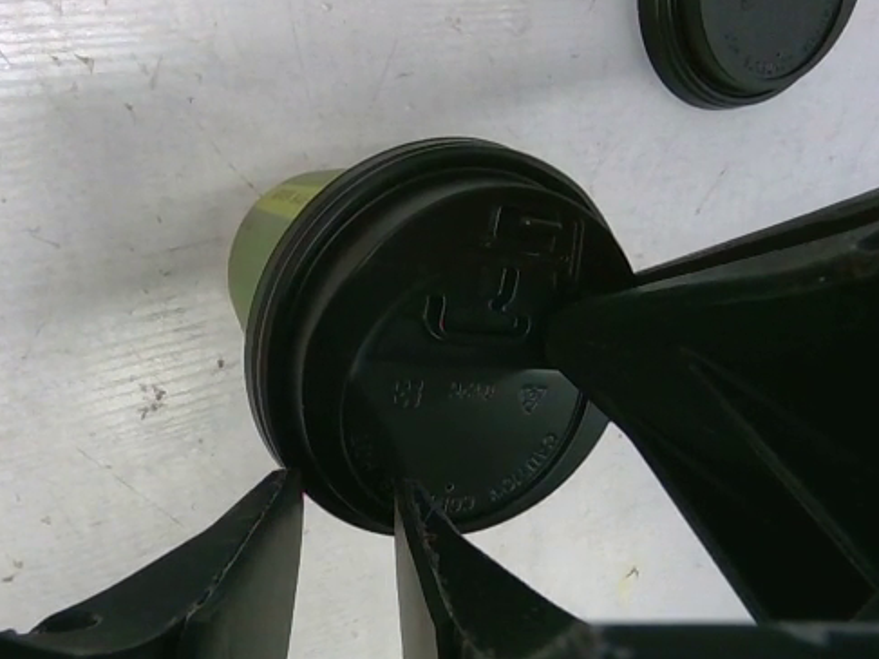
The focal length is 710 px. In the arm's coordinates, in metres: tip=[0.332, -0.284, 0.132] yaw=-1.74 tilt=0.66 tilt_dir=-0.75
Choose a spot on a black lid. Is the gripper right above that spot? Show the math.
Black lid: at (731, 35)
Going straight down, the gripper lands at: (344, 491)
Offset right in the picture ≈ 0.184 m
Offset up in the picture ≈ 0.107 m
Picture right, in the arm's axes = (cos(yaw), sin(yaw)) = (cos(-1.74), sin(-1.74)) = (-0.168, -0.986)
Picture up, in the arm's axes = (-sin(yaw), cos(yaw)) = (0.986, -0.168)
Move = offset right × picture right + offset up × picture up = 0.184 × (-0.168, -0.986) + 0.107 × (0.986, -0.168) = (0.075, -0.199) m
Goal = tip + move = (0.332, -0.284) + (0.075, -0.199) = (0.407, -0.483) m
Distance to move = √(0.075² + (-0.199)²) = 0.213 m
Lined up (within 0.02 m)? 0.213 ≥ 0.02, so no
